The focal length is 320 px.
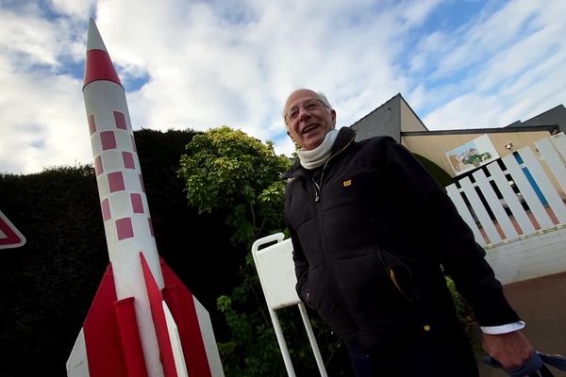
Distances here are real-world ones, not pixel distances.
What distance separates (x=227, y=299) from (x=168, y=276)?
78 centimetres

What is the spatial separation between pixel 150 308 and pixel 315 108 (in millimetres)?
1804

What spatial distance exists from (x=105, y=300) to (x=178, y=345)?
2.85ft

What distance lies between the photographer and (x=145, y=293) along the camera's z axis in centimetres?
231

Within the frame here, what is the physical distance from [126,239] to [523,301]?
3830mm

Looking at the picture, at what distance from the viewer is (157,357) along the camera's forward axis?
7.17ft

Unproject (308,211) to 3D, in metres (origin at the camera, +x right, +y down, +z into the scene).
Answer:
(0.12, 0.11, 1.48)

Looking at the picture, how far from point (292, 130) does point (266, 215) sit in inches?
78.2

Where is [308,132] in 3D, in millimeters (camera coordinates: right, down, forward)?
(136, -294, 1673)

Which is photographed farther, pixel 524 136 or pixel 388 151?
pixel 524 136

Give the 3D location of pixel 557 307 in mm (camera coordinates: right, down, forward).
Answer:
(2554, 1112, 2979)

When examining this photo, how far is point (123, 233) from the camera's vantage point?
93.0 inches

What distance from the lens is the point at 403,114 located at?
40.0 feet

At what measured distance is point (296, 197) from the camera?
63.6 inches

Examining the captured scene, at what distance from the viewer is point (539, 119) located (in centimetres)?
2056

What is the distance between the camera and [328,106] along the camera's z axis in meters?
1.80

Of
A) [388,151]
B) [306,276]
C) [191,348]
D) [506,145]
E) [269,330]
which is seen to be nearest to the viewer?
[388,151]

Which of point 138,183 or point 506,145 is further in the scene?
point 506,145

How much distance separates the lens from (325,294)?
136 cm

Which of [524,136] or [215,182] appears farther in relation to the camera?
[524,136]

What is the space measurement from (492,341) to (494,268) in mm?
3263

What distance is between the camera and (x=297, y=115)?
1.72m

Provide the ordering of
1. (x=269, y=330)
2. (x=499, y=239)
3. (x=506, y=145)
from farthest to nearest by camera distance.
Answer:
(x=506, y=145) > (x=499, y=239) > (x=269, y=330)
